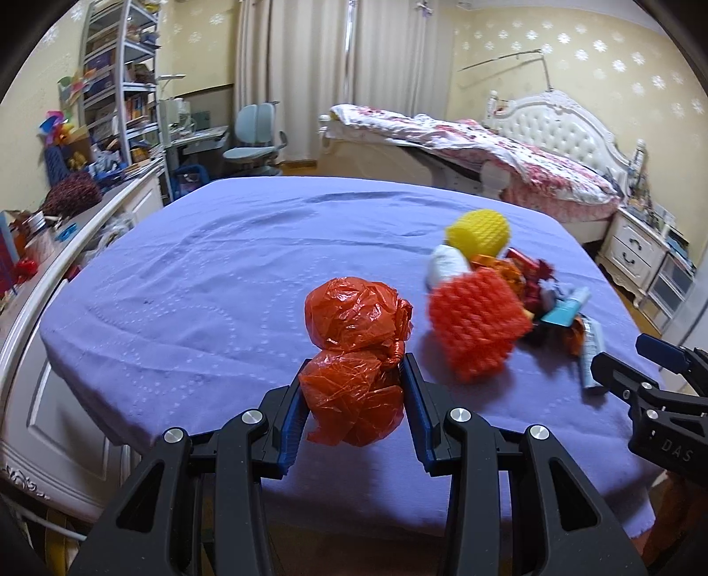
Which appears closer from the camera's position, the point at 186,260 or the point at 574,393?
the point at 574,393

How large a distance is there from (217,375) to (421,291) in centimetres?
18.4

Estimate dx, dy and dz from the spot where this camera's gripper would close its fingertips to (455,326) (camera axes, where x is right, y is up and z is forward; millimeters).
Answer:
(62, 18, 29)

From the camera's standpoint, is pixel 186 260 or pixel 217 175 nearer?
pixel 186 260

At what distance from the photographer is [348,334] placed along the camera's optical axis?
10.2 centimetres

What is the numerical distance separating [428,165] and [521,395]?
0.961m

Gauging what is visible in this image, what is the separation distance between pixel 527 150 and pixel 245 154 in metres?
2.149

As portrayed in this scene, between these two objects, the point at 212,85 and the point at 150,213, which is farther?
the point at 212,85

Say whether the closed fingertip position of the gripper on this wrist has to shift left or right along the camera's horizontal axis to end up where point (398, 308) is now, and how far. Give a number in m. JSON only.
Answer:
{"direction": "right", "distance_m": 0.019}

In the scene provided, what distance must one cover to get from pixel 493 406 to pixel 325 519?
0.409ft

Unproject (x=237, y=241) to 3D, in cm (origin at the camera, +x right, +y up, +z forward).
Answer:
(-13.9, 6.7, 29.5)

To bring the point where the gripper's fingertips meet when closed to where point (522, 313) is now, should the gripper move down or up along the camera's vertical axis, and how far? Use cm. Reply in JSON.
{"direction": "up", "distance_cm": 2.5}

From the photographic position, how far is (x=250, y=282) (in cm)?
23.8

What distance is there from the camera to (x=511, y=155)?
60.5 cm

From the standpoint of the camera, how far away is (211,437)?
0.068 m

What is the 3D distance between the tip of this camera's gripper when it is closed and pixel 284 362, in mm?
67

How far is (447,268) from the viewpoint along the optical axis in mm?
221

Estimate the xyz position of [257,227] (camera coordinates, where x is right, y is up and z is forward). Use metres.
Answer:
(-0.125, 0.091, 0.324)

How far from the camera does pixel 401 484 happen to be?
0.118 m

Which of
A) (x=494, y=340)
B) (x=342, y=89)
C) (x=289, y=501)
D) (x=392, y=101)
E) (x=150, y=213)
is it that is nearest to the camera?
(x=289, y=501)

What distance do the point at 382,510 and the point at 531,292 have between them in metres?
0.214

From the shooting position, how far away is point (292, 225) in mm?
328

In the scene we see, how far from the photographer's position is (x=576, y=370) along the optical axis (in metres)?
0.171

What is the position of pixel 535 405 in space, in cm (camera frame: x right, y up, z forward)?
(12.9, -7.6, 15.2)

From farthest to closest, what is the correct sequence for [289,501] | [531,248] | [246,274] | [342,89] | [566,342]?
[342,89] → [531,248] → [246,274] → [566,342] → [289,501]

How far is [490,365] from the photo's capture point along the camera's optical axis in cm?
14.6

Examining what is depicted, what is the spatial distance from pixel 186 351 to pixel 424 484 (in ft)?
0.601
